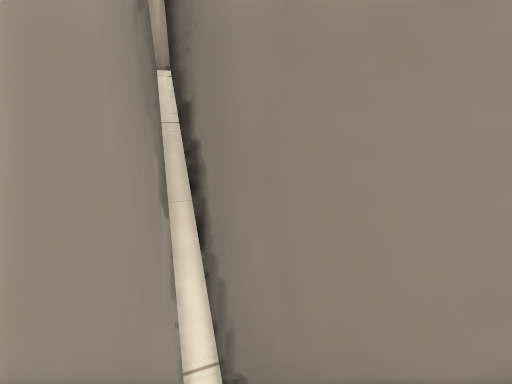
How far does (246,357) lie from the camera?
266 mm

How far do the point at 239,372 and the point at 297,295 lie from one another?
0.872ft

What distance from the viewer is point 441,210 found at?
52 mm

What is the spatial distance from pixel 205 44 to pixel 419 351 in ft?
1.09

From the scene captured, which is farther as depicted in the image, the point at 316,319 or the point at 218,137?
the point at 218,137

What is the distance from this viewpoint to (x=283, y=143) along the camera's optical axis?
4.80 inches

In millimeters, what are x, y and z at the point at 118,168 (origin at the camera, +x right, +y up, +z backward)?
(-74, 13, -135)

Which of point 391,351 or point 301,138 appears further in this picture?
point 301,138

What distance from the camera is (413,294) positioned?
2.41 inches

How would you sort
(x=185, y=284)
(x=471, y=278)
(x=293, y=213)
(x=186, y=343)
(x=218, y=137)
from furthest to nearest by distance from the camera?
(x=185, y=284)
(x=186, y=343)
(x=218, y=137)
(x=293, y=213)
(x=471, y=278)

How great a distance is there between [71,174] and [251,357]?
0.24 m

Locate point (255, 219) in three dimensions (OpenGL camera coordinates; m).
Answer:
(0.000, -0.020, -0.180)

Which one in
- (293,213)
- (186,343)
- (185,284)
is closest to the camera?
(293,213)

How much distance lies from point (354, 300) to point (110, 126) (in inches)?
5.31

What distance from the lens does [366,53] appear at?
2.64 inches

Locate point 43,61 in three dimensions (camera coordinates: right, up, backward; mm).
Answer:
(-53, 33, -63)

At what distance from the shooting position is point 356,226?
7.8cm

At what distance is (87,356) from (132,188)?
4.74 inches

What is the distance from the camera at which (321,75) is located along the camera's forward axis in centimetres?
8.7

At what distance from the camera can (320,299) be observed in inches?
4.11

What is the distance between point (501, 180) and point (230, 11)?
0.659 feet

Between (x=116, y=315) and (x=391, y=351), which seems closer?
(x=391, y=351)

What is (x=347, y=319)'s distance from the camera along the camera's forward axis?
0.09 metres
